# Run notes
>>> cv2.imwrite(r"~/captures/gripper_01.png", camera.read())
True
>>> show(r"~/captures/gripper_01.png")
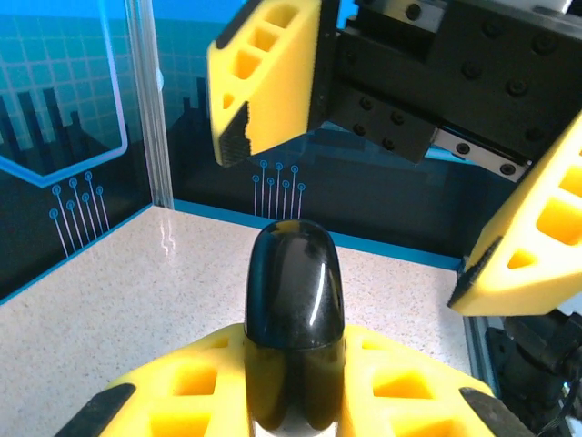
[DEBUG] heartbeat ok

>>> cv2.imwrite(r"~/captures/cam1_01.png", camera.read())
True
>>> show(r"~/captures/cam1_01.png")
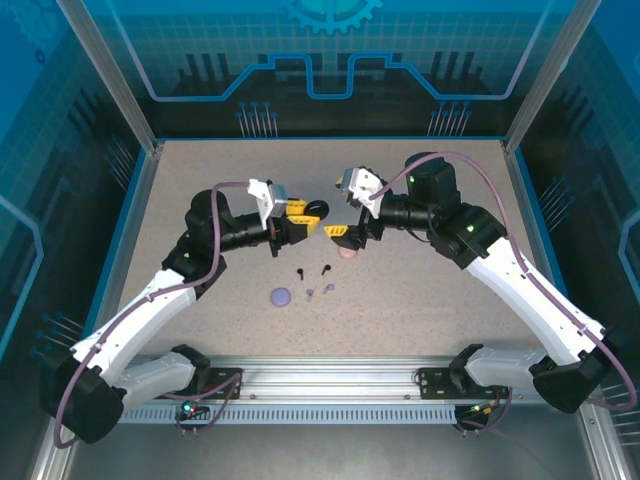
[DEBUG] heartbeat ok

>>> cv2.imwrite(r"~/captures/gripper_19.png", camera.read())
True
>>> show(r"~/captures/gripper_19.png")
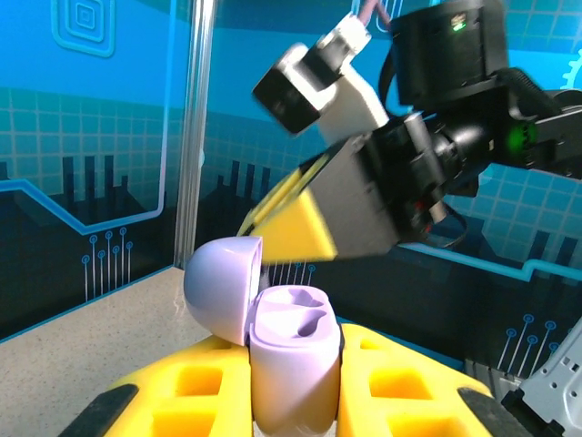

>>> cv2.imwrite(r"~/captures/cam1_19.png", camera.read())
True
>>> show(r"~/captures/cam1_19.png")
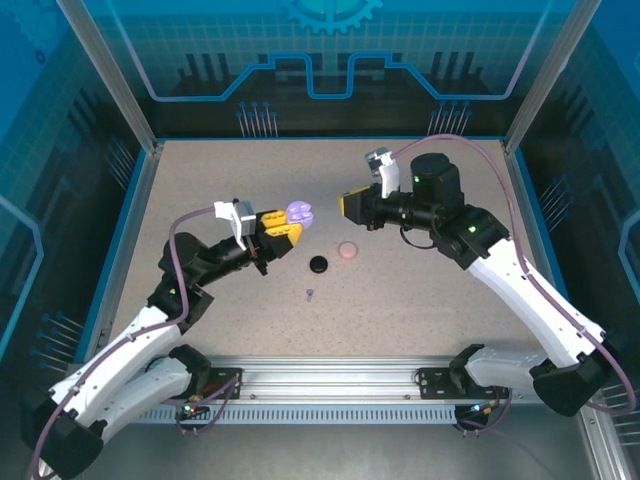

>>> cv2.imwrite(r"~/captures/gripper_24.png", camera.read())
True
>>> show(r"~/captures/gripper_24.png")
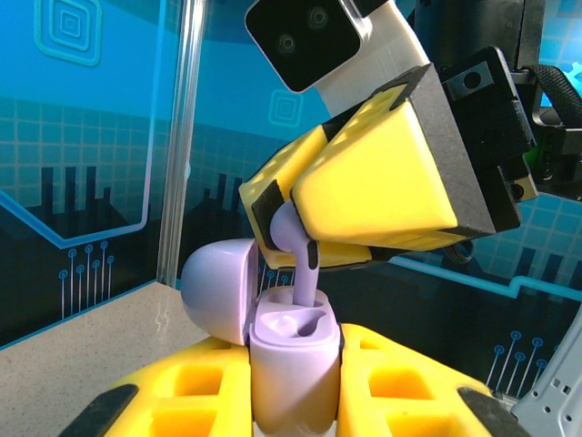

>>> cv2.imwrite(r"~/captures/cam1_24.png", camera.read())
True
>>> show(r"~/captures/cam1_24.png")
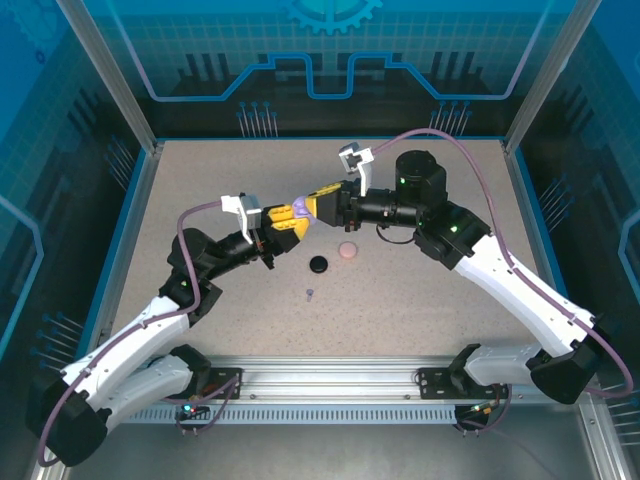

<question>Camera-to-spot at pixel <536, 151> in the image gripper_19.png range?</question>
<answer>The camera is 9.3 inches from the spot at pixel <536, 151> in the image gripper_19.png.</answer>
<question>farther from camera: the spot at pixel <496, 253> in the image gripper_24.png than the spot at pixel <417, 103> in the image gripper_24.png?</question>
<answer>Yes.</answer>
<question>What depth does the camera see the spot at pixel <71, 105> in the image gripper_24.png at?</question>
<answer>Roughly 24.2 inches.</answer>
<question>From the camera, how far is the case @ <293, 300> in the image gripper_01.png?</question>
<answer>2.5 inches or so.</answer>
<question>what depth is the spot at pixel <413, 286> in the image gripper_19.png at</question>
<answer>Around 29.5 inches.</answer>
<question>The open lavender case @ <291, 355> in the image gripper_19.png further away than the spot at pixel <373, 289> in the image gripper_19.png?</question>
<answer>No.</answer>
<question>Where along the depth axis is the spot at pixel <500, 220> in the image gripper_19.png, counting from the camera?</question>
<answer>Its depth is about 25.9 inches.</answer>
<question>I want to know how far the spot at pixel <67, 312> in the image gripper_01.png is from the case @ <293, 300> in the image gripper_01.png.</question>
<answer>Close to 23.9 inches.</answer>
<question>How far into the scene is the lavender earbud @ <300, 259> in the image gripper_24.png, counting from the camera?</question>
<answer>The camera is 3.6 inches from the lavender earbud @ <300, 259> in the image gripper_24.png.</answer>
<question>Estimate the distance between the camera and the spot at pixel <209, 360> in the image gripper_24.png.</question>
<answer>2.8 inches or so.</answer>
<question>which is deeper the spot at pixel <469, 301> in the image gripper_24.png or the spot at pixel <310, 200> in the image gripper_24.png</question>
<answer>The spot at pixel <469, 301> in the image gripper_24.png.</answer>
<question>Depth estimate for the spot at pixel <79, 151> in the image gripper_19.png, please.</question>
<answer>The depth is 25.4 inches.</answer>
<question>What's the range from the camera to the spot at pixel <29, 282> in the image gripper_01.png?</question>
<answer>Depth: 24.0 inches.</answer>
